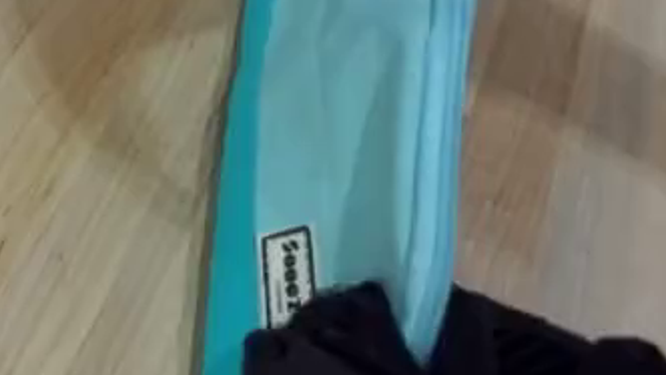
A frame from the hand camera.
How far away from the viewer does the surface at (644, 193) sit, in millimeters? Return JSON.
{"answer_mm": 367}
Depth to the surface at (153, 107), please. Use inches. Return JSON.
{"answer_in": 11.3}
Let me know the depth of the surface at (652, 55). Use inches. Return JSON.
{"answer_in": 16.4}
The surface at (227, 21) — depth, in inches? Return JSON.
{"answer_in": 12.6}
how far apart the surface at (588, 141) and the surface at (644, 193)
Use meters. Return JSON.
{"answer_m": 0.035}
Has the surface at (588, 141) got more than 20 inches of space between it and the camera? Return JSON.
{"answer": false}
